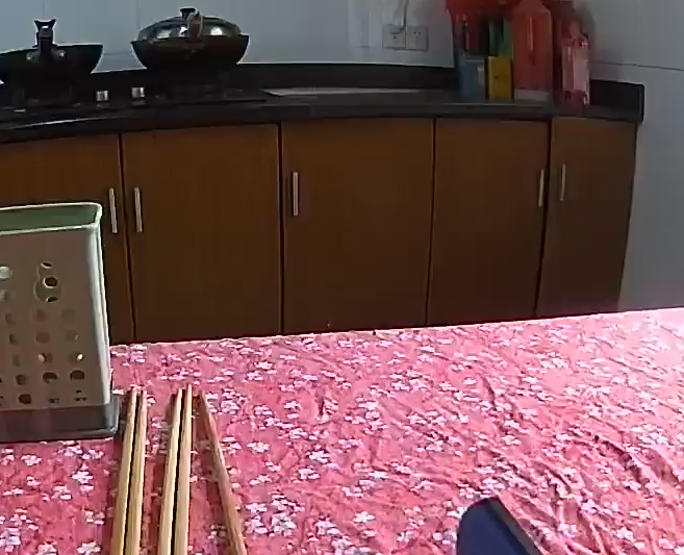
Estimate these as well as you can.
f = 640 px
Operator: State how much farther from the camera the surface at (651, 134) is than the surface at (157, 447).
Robot: The surface at (651, 134) is farther by 1.45m.
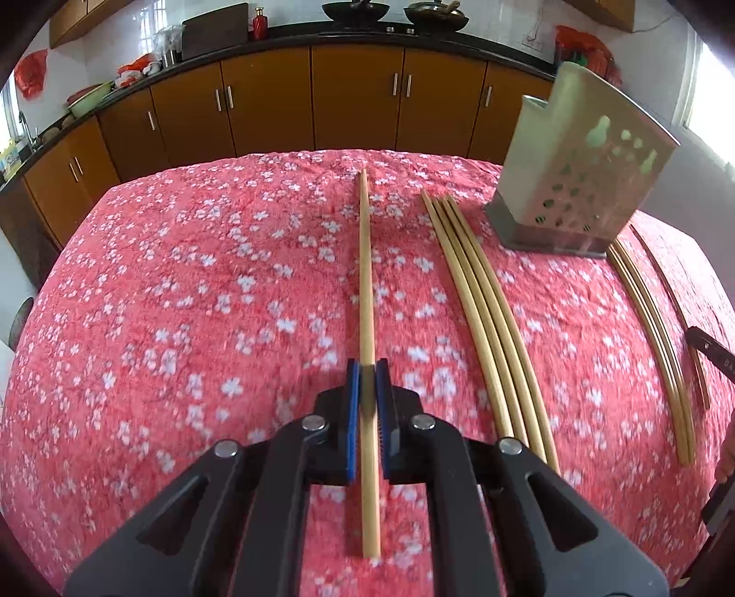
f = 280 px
Operator: State how much farther from the camera the surface at (354, 88) is than the surface at (505, 401).
Robot: The surface at (354, 88) is farther by 0.82m.
